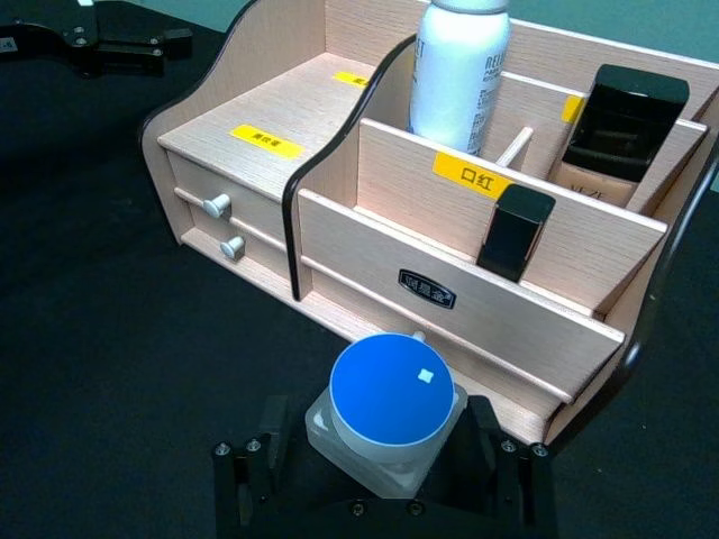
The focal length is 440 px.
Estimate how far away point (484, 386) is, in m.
0.24
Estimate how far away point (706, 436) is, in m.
0.23
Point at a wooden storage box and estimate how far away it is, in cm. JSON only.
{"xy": [385, 185], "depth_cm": 26.3}
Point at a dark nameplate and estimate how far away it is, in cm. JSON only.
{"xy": [422, 286], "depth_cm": 21.1}
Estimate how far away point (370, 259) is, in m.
0.22
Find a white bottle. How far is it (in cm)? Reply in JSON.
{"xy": [463, 38], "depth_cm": 19.6}
